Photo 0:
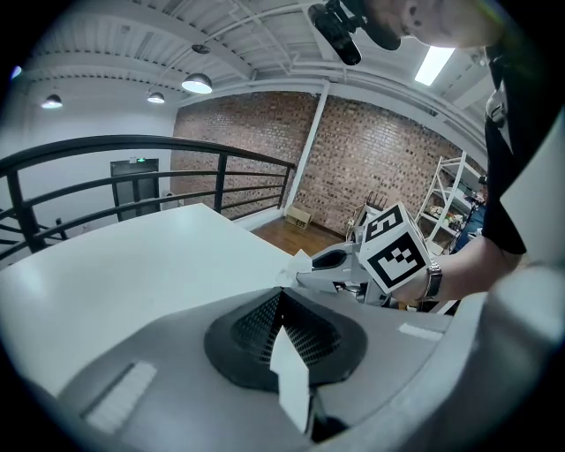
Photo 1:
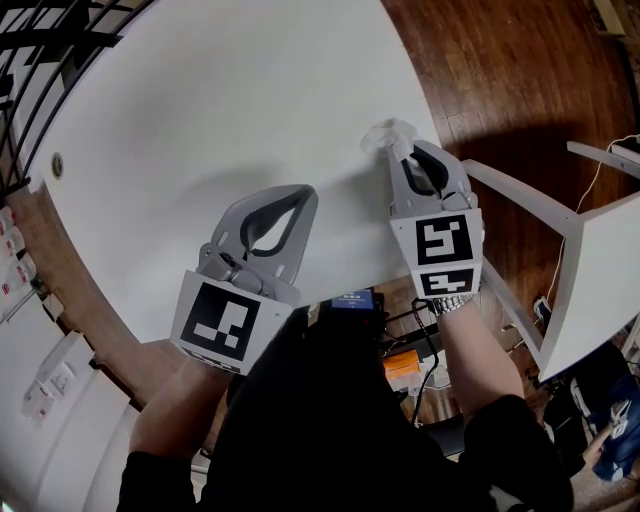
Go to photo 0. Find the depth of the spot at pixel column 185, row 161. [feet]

13.3 ft

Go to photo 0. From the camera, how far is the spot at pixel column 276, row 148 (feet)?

8.1 ft

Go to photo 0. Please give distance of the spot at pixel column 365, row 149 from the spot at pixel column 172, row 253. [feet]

8.4 ft

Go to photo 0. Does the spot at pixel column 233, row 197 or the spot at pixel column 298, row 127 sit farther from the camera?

the spot at pixel column 233, row 197

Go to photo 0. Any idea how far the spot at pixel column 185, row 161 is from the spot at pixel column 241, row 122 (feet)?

9.7 ft

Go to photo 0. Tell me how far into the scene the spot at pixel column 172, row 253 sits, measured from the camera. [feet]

0.7 ft

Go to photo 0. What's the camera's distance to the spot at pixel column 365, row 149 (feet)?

6.0 ft

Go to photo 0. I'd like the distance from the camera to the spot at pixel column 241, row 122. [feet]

8.7 ft

